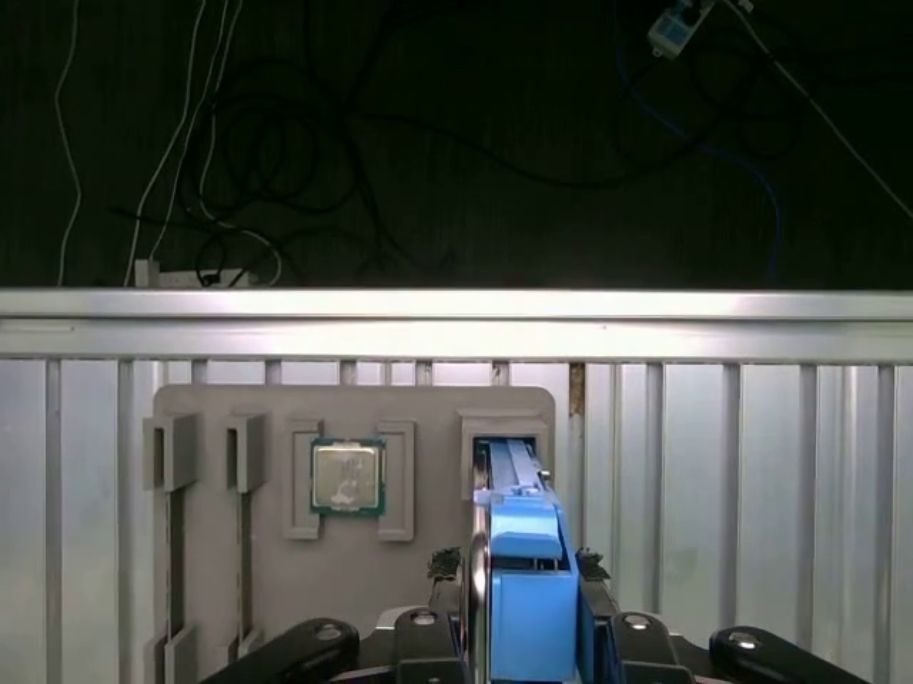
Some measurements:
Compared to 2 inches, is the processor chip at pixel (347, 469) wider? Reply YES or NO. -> NO
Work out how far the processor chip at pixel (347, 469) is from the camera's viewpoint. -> The processor chip at pixel (347, 469) sits about 0.277 meters away.
